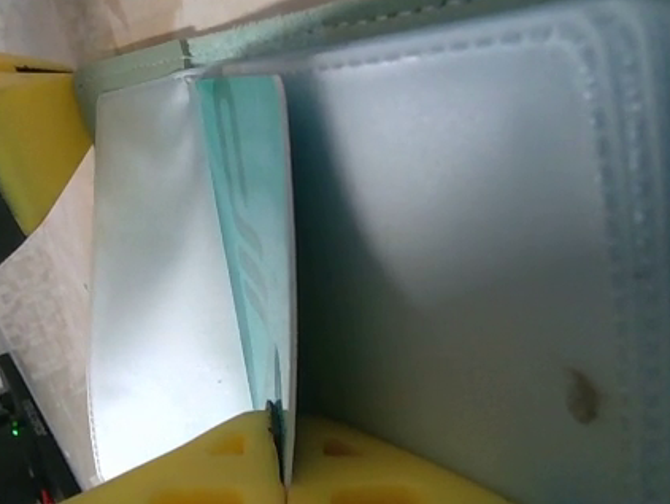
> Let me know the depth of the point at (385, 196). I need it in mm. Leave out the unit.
71
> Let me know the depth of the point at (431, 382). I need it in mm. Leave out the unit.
74
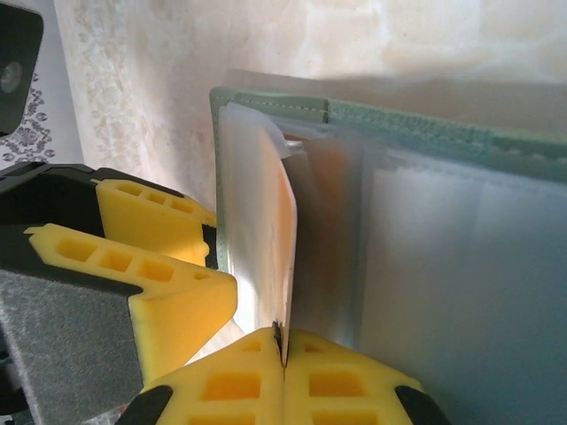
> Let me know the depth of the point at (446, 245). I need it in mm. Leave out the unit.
70
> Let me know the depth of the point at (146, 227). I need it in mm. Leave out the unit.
149
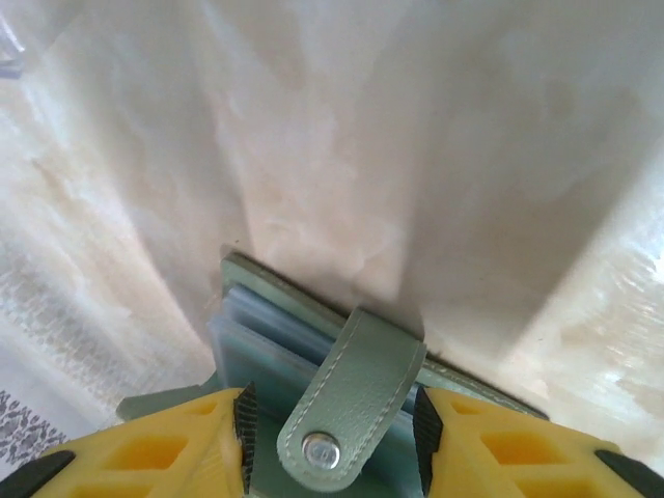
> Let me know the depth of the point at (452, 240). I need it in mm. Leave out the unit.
82
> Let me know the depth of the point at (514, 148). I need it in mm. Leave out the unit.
64
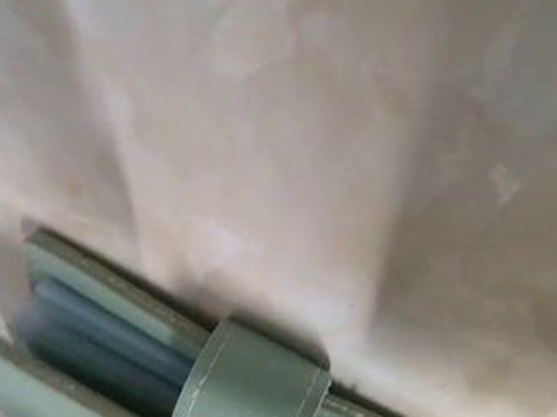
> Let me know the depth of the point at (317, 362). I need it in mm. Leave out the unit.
117
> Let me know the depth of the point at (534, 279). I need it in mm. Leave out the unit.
80
